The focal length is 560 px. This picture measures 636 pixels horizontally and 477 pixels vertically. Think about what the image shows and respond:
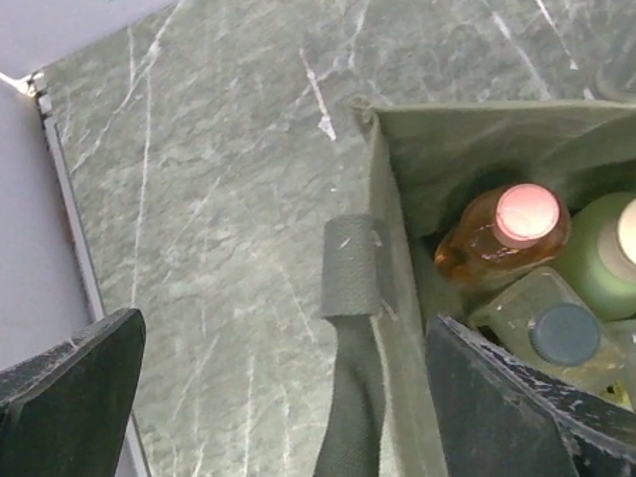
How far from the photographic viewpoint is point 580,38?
0.52 metres

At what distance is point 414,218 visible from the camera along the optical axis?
427mm

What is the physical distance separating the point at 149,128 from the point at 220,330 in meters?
0.23

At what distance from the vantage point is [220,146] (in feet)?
1.84

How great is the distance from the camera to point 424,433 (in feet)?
0.77

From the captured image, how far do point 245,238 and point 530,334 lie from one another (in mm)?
298

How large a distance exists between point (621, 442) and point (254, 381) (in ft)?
1.53

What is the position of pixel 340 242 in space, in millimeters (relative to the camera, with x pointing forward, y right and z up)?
(221, 9, -2)

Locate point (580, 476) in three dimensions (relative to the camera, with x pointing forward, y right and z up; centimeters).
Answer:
(7.4, 3.5, -3.2)

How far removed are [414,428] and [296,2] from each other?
18.90 inches

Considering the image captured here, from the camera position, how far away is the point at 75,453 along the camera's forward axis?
0.10m

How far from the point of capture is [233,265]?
53.7cm

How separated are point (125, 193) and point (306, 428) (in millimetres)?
300

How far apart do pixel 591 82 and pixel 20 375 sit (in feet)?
1.76

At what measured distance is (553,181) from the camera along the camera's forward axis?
1.287 feet

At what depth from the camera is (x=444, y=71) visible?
21.12 inches

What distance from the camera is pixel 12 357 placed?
0.45 m

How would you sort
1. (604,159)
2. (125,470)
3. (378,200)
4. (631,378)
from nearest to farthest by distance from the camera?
(378,200), (631,378), (604,159), (125,470)

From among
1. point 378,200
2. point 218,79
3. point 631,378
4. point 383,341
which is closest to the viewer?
point 383,341

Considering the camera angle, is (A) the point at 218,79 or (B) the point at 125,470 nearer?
(B) the point at 125,470

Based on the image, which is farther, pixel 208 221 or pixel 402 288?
pixel 208 221

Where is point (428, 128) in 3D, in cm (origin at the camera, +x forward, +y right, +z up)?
(24.5, 4.8, 4.8)

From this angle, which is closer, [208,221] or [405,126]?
[405,126]
